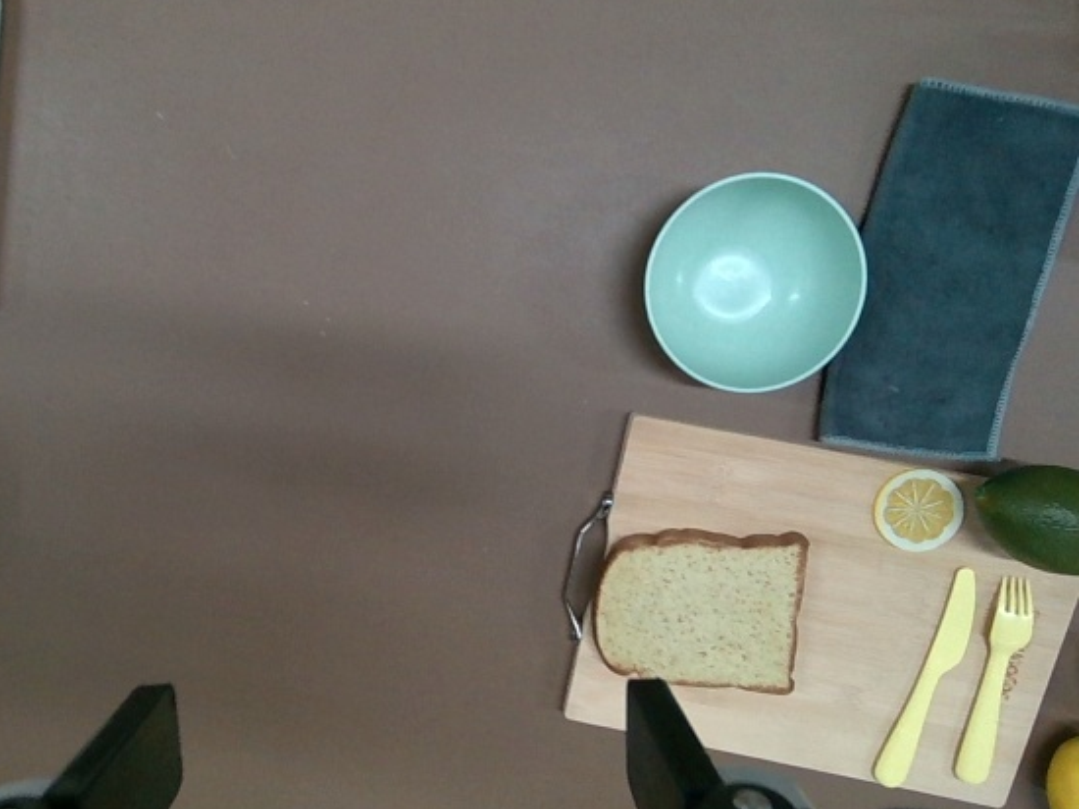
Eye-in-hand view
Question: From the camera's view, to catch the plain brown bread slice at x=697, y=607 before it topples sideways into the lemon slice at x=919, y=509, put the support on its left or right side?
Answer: right

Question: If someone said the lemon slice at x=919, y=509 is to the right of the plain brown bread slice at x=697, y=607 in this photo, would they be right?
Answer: yes

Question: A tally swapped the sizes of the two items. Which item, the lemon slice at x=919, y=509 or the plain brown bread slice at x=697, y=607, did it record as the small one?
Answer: the plain brown bread slice

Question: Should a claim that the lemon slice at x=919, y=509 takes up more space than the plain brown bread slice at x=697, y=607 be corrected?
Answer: yes

